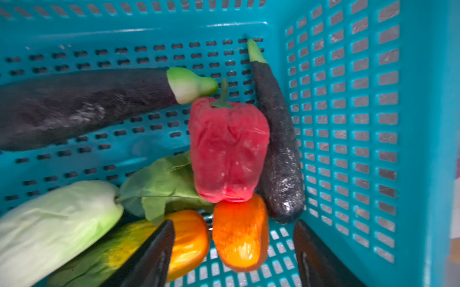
what side of the gripper is the teal basket at pixel (x=348, y=111) on, horizontally speaking, in this image? Answer in JSON.
Answer: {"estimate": "right"}
Would moving the gripper to the right take it toward the small dark eggplant at pixel (x=278, y=154)? Answer in JSON.
Answer: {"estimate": true}
As pictured, are the gripper fingers to the right or the left of the green leaf? Answer in JSON.
Answer: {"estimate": "right"}
Which sideways move, left or right, lines the gripper up with the long dark eggplant at pixel (x=74, y=106)? Answer in JSON.
Answer: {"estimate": "left"}
Gripper needs to line up with the white-green cabbage. Right or left? Answer in JSON.
Answer: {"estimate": "left"}
Compared with the long dark eggplant at pixel (x=74, y=106), is the red pepper further right or left in the photo? Answer in JSON.
Answer: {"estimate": "right"}
